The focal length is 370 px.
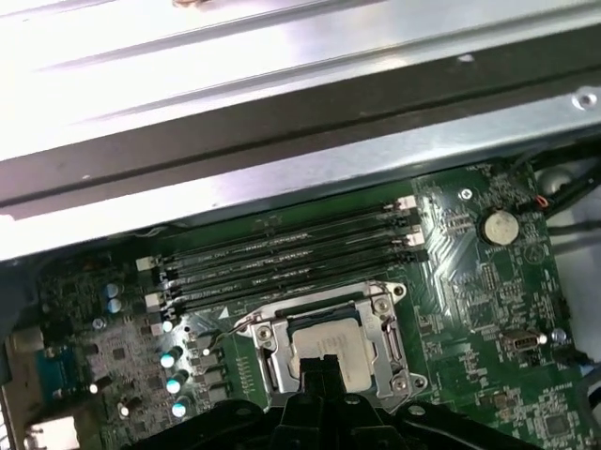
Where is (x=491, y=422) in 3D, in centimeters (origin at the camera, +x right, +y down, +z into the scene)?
(11.5, 11.5, 21.9)

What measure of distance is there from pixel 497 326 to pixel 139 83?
0.271 m

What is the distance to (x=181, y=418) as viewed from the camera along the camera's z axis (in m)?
0.216

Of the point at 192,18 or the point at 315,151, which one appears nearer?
the point at 315,151

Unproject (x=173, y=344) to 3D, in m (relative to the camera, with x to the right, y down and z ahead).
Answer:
(-0.074, 0.068, 0.218)

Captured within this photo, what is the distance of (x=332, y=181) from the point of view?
0.071 meters

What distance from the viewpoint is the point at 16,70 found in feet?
0.783

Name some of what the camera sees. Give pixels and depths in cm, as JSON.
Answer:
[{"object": "metal wall", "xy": [283, 56], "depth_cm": 24.4}]

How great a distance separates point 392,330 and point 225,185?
0.171 m

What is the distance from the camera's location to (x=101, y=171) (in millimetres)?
69

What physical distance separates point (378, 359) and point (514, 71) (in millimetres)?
176

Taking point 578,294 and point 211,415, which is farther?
point 578,294

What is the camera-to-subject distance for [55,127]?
242mm

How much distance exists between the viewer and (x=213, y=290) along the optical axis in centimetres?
21.7

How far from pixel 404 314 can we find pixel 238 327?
9.8 cm

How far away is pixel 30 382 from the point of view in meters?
0.198

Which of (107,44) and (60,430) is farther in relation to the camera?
(107,44)

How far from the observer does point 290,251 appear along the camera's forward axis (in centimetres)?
21.7
